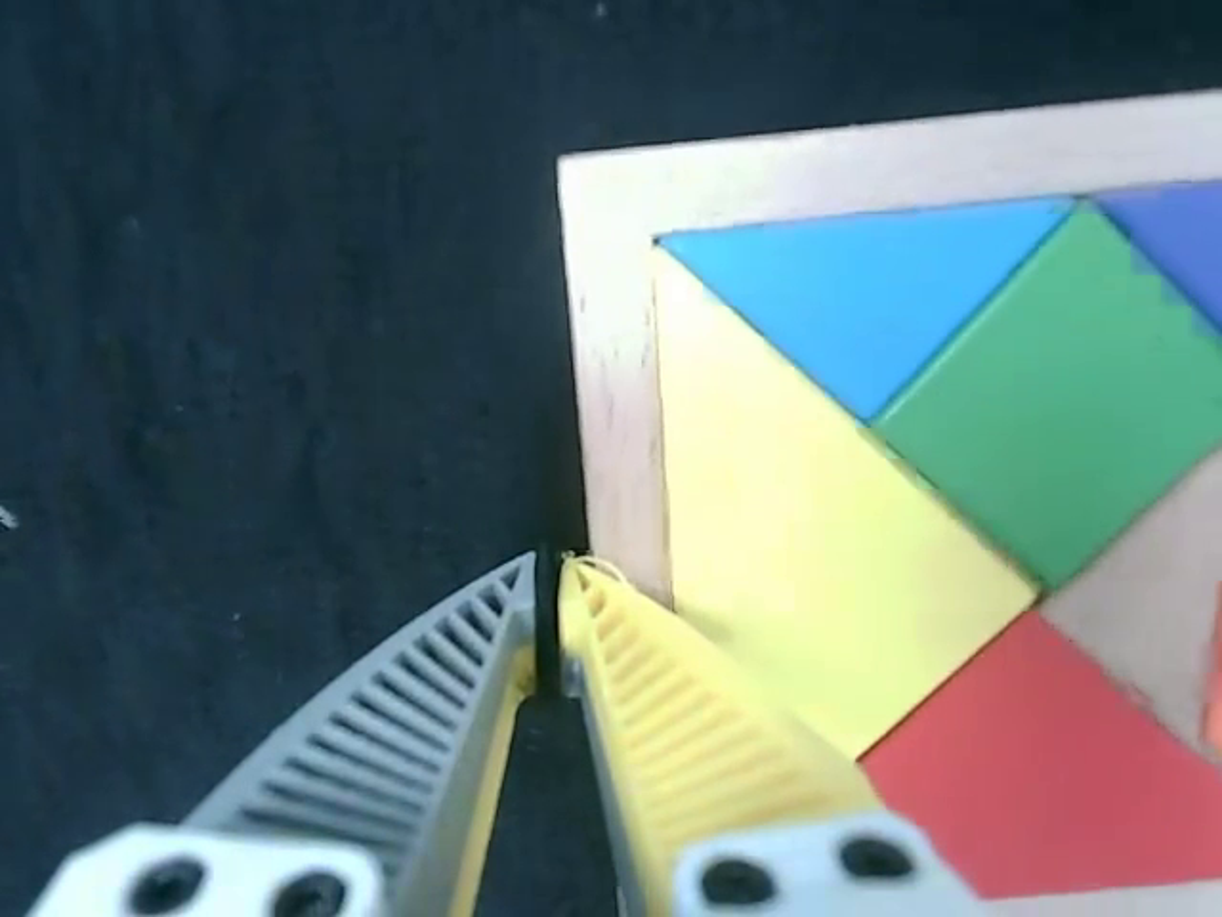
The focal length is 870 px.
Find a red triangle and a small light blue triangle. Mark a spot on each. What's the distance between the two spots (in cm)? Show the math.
Red triangle: pixel (1045, 784), depth ≈ 12.7 cm
Small light blue triangle: pixel (860, 295), depth ≈ 10.8 cm
Offset in the image plane ≈ 7.5 cm
Depth offset = 12.7 - 10.8 = 1.9 cm
Straight-line distance = √(offset in the image plane² + depth offset²) = √(7.5² + 1.9²) = 7.7 cm
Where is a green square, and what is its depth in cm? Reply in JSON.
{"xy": [1072, 402], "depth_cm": 11.1}
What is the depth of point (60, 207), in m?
0.111
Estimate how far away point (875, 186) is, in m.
0.106
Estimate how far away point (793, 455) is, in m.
0.114
